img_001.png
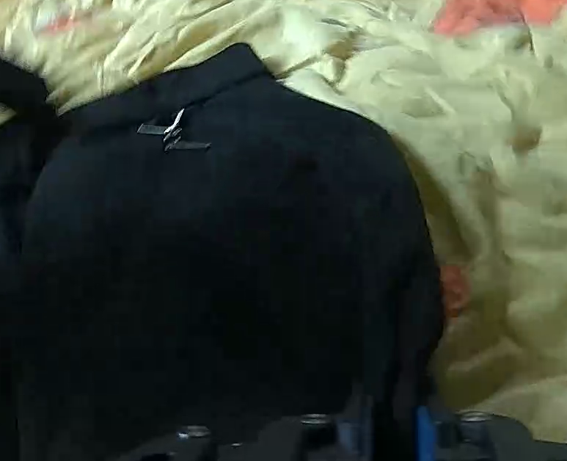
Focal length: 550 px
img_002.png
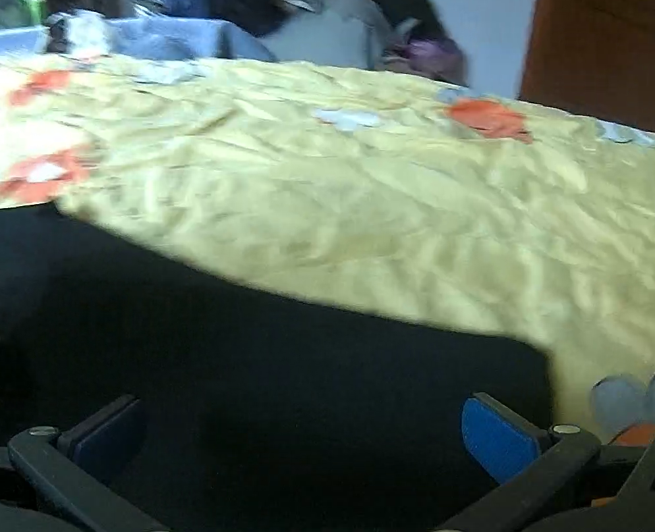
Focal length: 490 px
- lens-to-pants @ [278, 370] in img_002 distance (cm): 18.6
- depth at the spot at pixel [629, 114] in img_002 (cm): 186.5
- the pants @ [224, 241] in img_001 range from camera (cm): 19.2
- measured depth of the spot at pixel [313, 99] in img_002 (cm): 48.5
